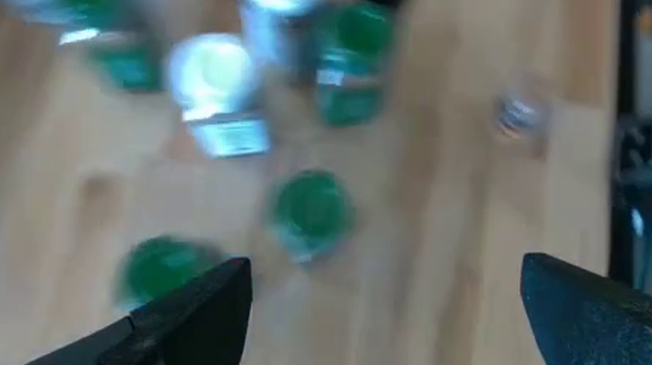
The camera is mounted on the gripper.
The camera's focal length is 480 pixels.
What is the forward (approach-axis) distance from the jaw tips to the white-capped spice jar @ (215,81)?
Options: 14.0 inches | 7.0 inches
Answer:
7.0 inches
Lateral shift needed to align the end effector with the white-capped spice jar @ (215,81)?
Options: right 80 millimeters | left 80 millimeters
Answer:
left 80 millimeters
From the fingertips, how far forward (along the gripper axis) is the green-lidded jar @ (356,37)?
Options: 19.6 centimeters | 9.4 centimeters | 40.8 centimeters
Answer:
19.6 centimeters
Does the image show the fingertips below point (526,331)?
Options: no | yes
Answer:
no
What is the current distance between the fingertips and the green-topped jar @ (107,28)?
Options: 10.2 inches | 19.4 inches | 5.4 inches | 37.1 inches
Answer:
10.2 inches
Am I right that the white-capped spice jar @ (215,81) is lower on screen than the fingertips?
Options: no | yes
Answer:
no
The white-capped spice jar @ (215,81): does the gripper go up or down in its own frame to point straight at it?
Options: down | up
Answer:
up
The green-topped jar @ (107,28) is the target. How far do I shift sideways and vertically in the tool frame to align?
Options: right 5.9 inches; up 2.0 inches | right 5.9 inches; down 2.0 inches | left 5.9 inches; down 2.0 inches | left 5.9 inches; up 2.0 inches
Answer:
left 5.9 inches; up 2.0 inches
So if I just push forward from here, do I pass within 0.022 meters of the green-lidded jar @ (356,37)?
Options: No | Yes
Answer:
No
